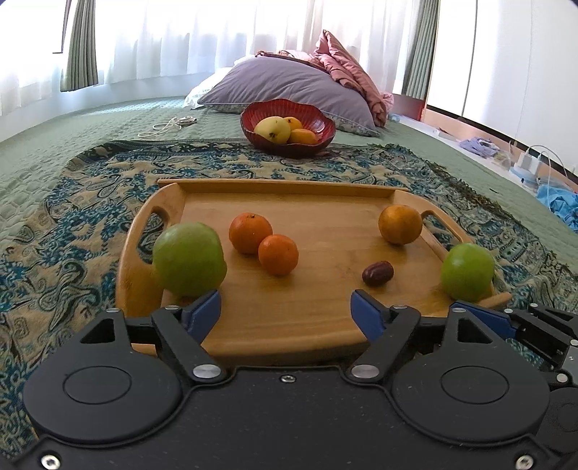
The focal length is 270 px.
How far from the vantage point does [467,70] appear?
1.08 m

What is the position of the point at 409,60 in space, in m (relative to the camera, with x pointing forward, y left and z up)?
(1.473, -0.847, 1.161)

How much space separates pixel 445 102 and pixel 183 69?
161.2 centimetres

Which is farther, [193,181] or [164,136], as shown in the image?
[164,136]

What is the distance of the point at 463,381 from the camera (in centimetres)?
4.8

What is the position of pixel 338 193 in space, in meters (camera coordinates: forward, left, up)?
(0.386, -0.073, 0.049)

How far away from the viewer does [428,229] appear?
1.130 feet

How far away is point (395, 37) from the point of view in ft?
4.56

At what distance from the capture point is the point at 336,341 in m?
0.17

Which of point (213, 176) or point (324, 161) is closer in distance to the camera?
point (213, 176)

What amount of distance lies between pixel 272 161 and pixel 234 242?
0.28 meters

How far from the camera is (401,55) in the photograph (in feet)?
4.82

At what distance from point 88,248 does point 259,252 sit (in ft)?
0.63

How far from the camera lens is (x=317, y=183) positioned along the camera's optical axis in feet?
1.23

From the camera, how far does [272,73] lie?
0.92m

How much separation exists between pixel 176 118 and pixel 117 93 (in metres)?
0.95

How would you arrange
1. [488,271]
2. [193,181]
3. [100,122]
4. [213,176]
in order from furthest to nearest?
[100,122], [213,176], [193,181], [488,271]

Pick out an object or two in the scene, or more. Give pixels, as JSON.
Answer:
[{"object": "tray", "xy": [289, 336]}]
